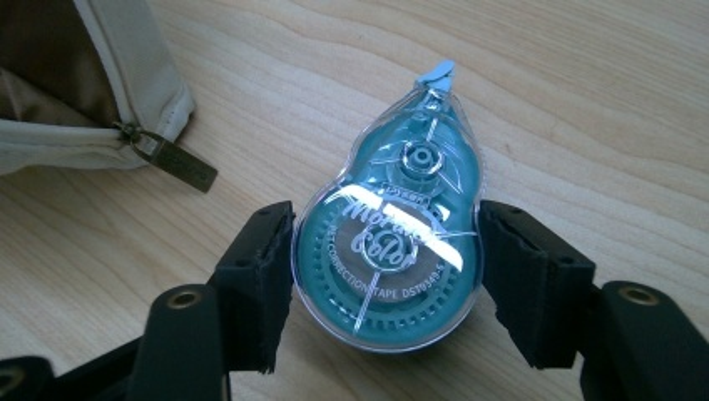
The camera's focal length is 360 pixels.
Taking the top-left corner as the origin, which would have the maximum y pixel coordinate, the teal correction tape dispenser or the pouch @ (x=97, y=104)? the teal correction tape dispenser
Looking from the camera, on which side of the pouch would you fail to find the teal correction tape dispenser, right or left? left
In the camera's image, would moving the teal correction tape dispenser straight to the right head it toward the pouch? no
